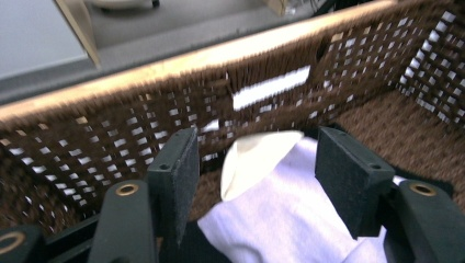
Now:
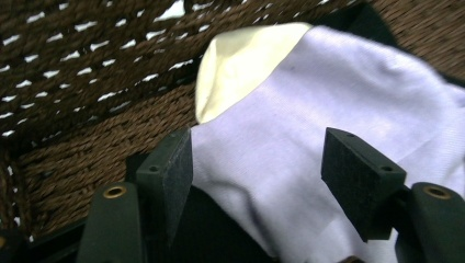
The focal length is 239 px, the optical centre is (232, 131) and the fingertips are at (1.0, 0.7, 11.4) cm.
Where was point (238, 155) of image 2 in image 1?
[252, 224]
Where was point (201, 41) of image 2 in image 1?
[227, 142]
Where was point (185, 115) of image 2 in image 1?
[211, 194]
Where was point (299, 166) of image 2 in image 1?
[297, 235]
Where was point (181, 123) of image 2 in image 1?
[208, 200]
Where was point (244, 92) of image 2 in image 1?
[256, 179]
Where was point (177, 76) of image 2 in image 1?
[206, 165]
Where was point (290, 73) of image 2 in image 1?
[288, 167]
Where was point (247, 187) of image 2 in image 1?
[259, 249]
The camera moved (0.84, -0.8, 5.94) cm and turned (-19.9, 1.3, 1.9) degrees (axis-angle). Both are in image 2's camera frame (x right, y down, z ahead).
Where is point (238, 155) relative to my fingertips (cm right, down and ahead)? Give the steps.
Match in image 1: (252, 224)
Lens distortion: small
With the camera's turn undone = (252, 224) rotated by (19.9, -1.3, -1.9) degrees = (247, 136)
Parallax in y = 136 - 155 = -19 px
Pixels from centre = 136 - 131 = 5 px
Depth = (focal length × move down - pixels from centre × move ahead) / parallax = (239 × (-0.8) - 5 × 5.94) / (-19) = (-191.2 - 29.7) / (-19) = -220.9 / (-19) = 11.6 cm
Right of the camera = (x - centre x) × depth / focal length = (238 - 232) × 11.6 / 239 = 0.3 cm
Down from the camera = (y - centre y) × depth / focal length = (155 - 131) × 11.6 / 239 = 1.2 cm
From the fingertips = (right, down, depth) - fingertips = (0.3, 1.2, 11.6) - (1.0, 0.7, 11.4) = (-0.7, 0.5, 0.2) cm
Would the fingertips close on that exact spot? yes
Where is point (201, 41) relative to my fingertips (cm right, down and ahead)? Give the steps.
Match in image 1: (227, 142)
Lens distortion: small
With the camera's turn undone = (227, 142) rotated by (19.9, -1.3, -1.9) degrees = (220, 57)
Parallax in x = 220 - 201 = 19 px
Pixels from centre = 220 - 232 = -12 px
Depth = (focal length × move right - pixels from centre × move ahead) / parallax = (239 × 0.84 - (-12) × 5.94) / 19 = (200.76 - (-71.28)) / 19 = 272.04 / 19 = 14.3 cm
Right of the camera = (x - centre x) × depth / focal length = (201 - 232) × 14.3 / 239 = -1.9 cm
Down from the camera = (y - centre y) × depth / focal length = (41 - 131) × 14.3 / 239 = -5.4 cm
From the fingertips = (right, down, depth) - fingertips = (-1.9, -5.4, 14.3) - (1.0, 0.7, 11.4) = (-2.9, -6.1, 2.9) cm
Would the fingertips close on that exact spot? no
